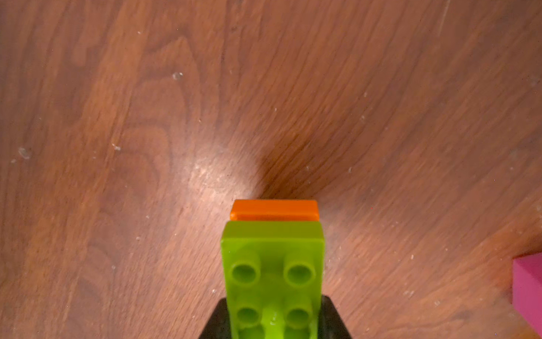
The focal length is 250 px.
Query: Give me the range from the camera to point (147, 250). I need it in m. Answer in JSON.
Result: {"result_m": 0.134}
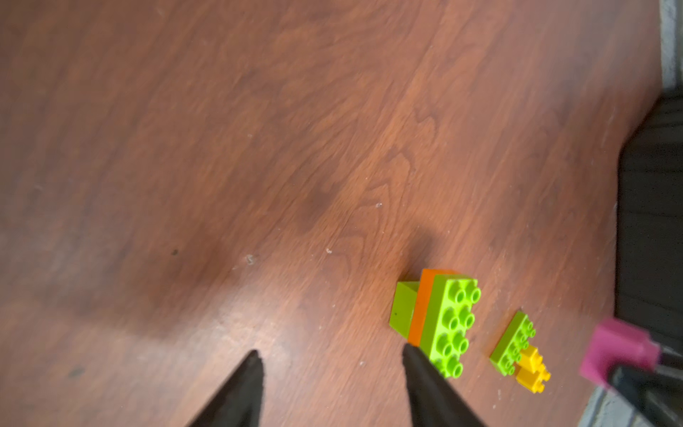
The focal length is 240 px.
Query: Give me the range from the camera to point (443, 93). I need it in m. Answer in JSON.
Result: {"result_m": 0.169}
